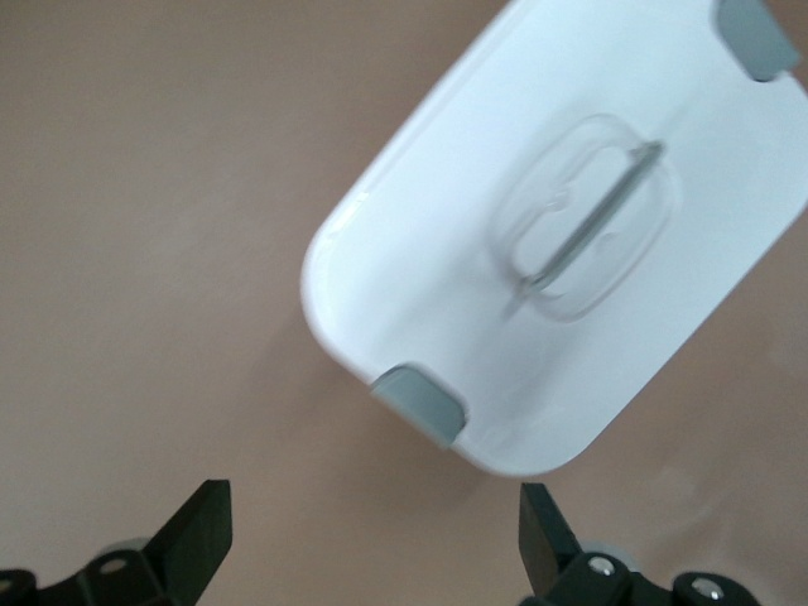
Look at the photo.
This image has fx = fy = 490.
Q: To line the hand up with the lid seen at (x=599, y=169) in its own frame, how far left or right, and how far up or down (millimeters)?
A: right: 133 mm, then up: 138 mm
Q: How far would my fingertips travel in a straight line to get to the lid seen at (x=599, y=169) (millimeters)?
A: 250 mm
